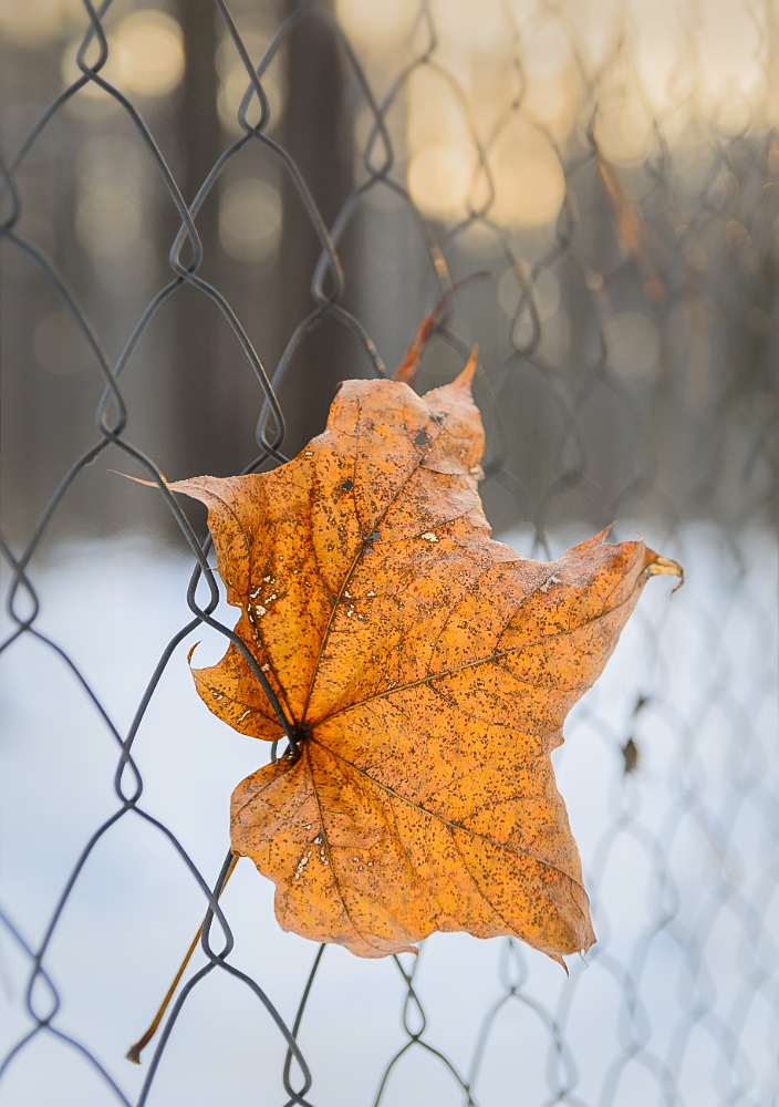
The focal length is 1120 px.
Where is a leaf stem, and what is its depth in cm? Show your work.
Pixel: (172, 991)
Edge pixels: (134, 1062), (236, 854)
Size in pixels = √((236 - 134)² + (1062 - 854)²) = 232 px
Real size ≈ 4.8 cm
Distance = focal length · real size / size in pixels = 1120 · 4.8 / 232 = 23.2 cm
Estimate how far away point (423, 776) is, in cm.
22.6
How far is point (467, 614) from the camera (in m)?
0.224
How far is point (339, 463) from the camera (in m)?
0.227
